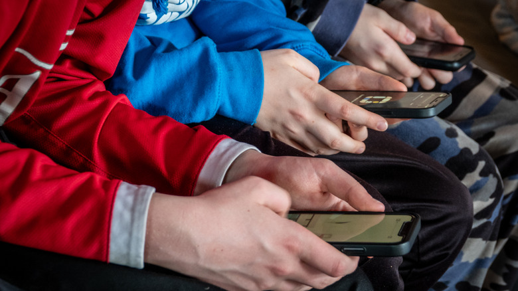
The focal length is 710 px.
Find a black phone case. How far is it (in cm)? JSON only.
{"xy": [378, 247], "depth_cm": 71.6}
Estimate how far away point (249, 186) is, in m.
0.71
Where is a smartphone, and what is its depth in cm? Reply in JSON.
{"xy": [362, 231], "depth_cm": 74.2}
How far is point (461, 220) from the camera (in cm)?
103.7
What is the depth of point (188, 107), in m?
0.88
